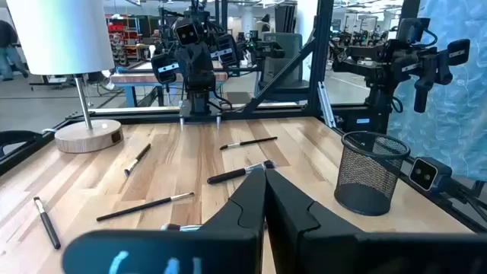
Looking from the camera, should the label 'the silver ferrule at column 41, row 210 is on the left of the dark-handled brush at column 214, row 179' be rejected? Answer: no
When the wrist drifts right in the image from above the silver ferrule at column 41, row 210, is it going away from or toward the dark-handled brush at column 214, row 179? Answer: toward
